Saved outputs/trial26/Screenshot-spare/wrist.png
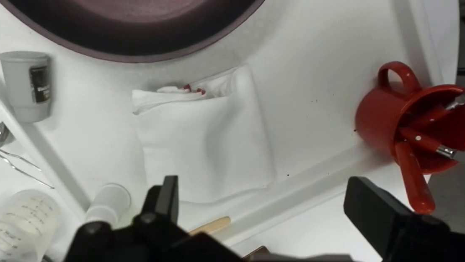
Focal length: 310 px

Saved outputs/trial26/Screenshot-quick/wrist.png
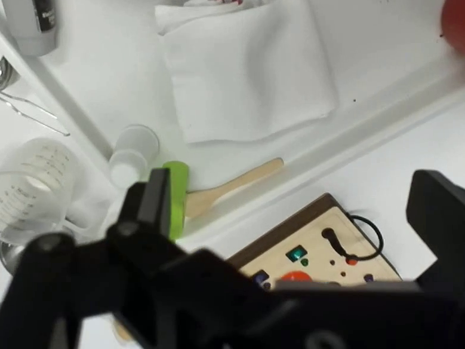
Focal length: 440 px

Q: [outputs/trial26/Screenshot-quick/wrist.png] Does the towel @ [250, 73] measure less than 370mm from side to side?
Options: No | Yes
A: Yes
